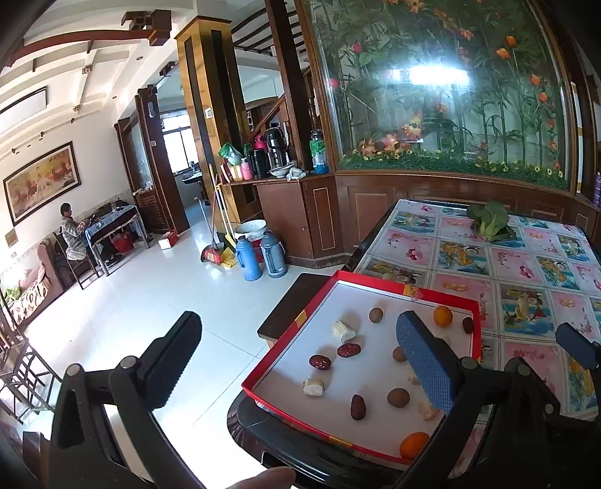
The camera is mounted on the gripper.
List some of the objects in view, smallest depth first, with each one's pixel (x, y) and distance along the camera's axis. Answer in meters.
beige chunk: [428, 412], 0.171 m
brown round nut: [398, 397], 0.196 m
brown round nut: [358, 407], 0.200 m
red shallow box: [366, 403], 0.213 m
beige chunk: [313, 387], 0.228 m
brown round nut: [398, 355], 0.245 m
brown round nut: [468, 325], 0.259 m
brown round nut: [320, 362], 0.261 m
brown round nut: [349, 350], 0.269 m
orange fruit: [442, 316], 0.275 m
beige chunk: [340, 331], 0.291 m
brown round nut: [376, 315], 0.313 m
blue thermos: [273, 251], 1.717 m
blue thermos: [246, 257], 1.731 m
white bucket: [253, 230], 1.939 m

